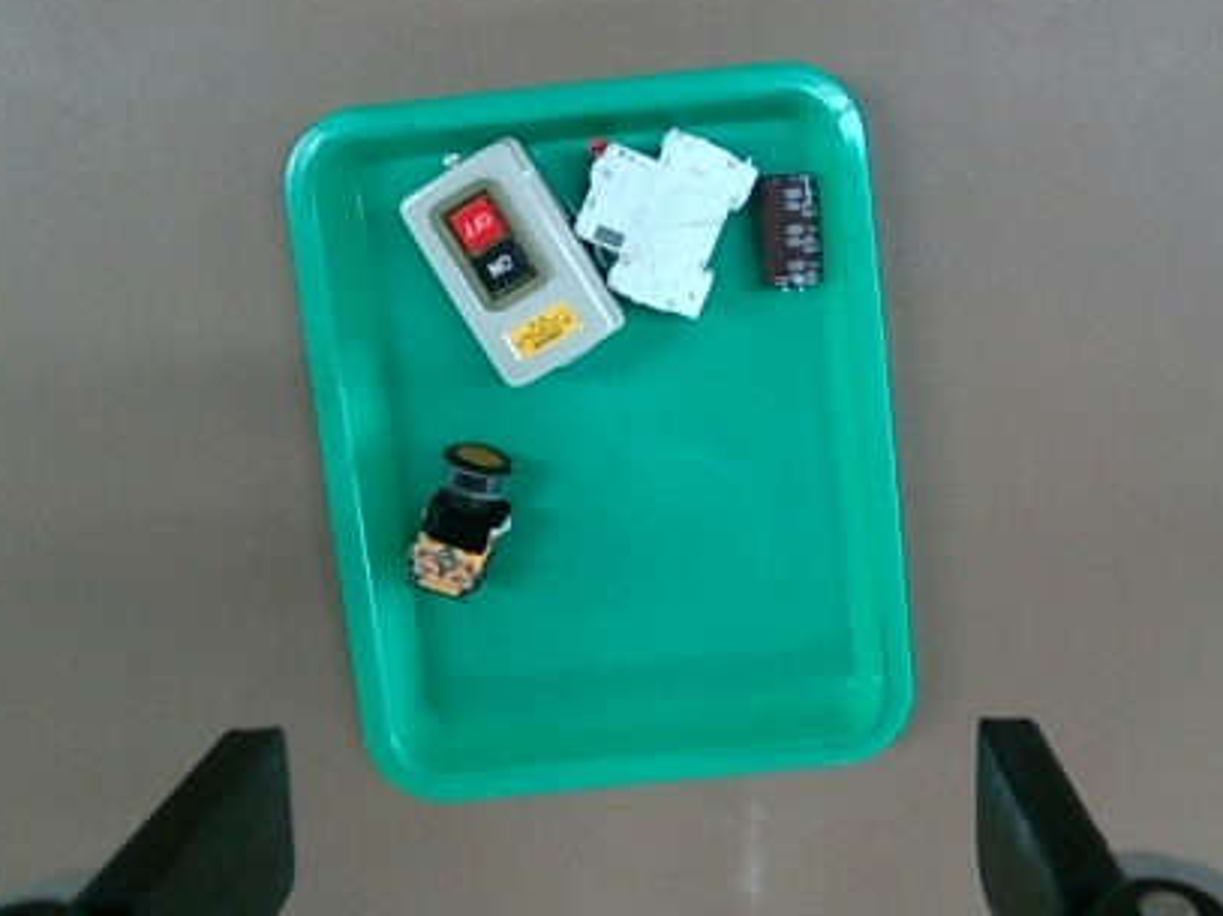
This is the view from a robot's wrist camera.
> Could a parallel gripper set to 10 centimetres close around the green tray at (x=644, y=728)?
No
